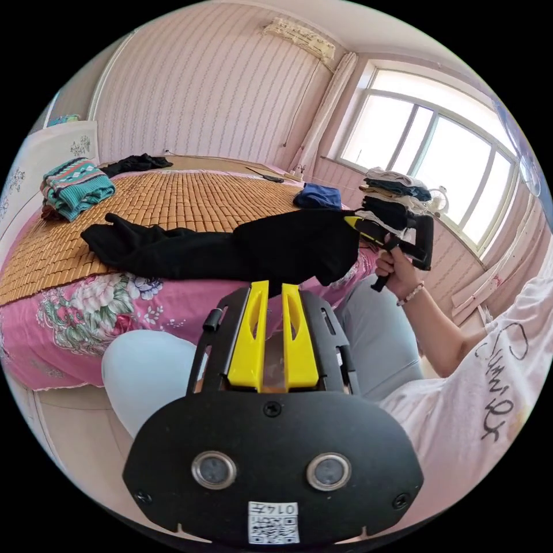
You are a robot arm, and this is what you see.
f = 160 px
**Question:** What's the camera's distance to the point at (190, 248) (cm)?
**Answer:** 29.6

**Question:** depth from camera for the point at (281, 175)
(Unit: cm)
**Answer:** 161.1

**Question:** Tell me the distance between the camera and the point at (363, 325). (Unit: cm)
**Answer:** 42.1

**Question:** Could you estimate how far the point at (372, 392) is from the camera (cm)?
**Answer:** 32.2

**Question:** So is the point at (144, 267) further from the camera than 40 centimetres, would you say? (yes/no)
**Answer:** no

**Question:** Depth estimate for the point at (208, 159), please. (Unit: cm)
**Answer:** 145.4

